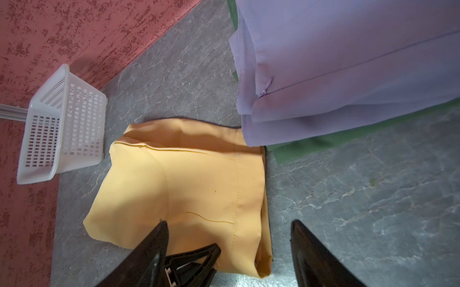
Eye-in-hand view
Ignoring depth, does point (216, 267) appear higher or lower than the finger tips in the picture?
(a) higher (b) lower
(b) lower
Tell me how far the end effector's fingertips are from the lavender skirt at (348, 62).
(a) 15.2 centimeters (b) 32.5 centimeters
(a) 15.2 centimeters
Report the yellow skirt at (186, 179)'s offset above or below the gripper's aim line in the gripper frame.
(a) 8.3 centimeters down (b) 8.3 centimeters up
(a) 8.3 centimeters down
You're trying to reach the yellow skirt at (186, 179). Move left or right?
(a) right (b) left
(b) left
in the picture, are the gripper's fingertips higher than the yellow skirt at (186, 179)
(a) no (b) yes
(a) no
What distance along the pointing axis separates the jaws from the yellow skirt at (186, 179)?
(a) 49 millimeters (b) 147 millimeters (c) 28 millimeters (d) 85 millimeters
(b) 147 millimeters
